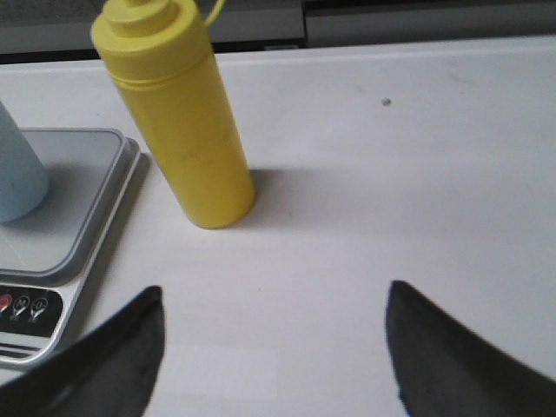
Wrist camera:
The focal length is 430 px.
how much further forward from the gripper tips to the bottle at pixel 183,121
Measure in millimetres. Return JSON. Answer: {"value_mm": 144}
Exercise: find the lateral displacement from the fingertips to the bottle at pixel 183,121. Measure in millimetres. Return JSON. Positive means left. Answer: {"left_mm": 56}
